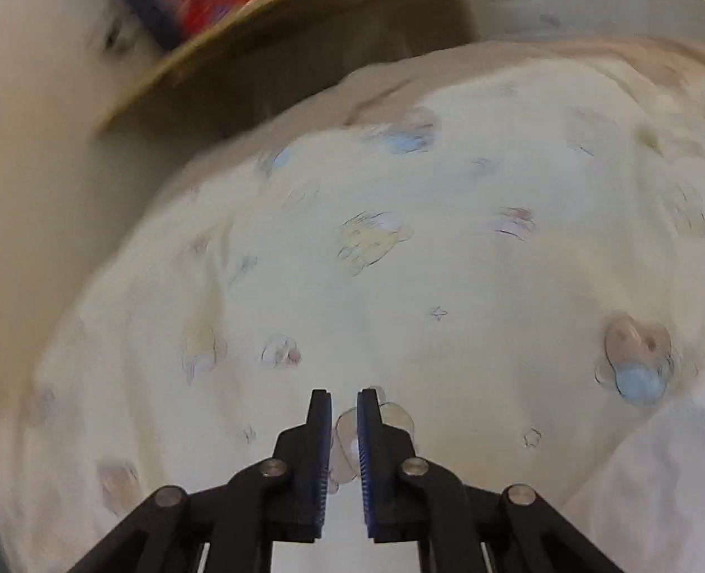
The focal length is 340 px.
- So which is further, point (384,36) or point (95,311)?
= point (384,36)
- Guess how far the pale yellow bedsheet at pixel (455,263) is from the lens. I need it in inches. Digits only.
= 7.9
- By what amount is point (542,152) deeper than point (306,476)? I need it in inches. Digits only.
= 4.6
- What depth would a depth sensor at the camera report for point (351,418)? I need it in inches. Digits only.
= 7.3
